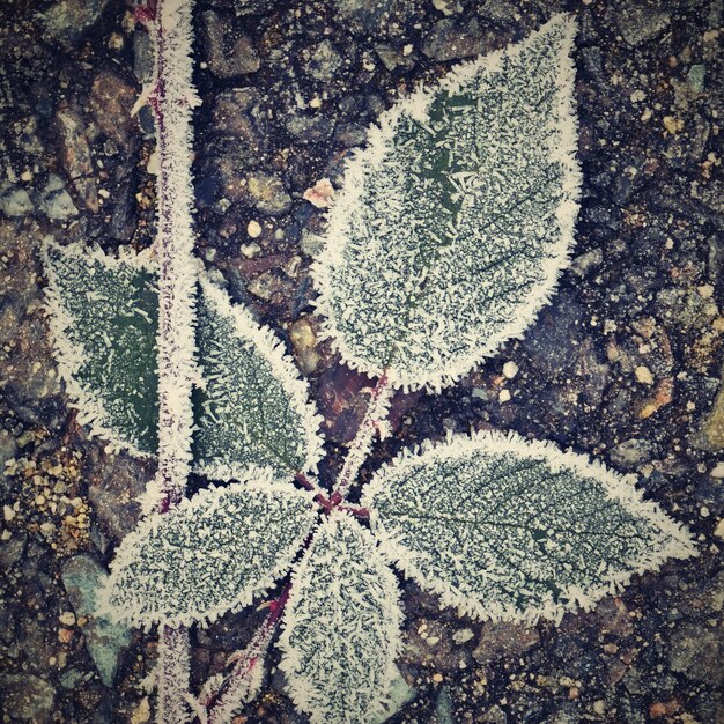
The distance between the lens and the thorny stem seen at (245, 664) is 147 millimetres.
The distance of the thorny stem seen at (245, 664) from point (421, 270) is about 63 millimetres.
From the lens, the pebble seen at (85, 608) is about 152 millimetres away.
The distance from the camera to point (234, 464) is 140 millimetres.
